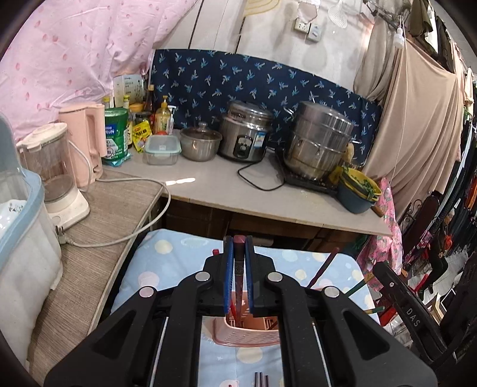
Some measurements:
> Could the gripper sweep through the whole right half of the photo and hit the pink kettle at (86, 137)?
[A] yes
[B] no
[B] no
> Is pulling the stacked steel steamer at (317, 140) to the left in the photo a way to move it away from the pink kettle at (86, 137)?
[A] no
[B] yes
[A] no
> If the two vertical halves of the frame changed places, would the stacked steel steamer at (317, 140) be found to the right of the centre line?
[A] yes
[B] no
[B] no
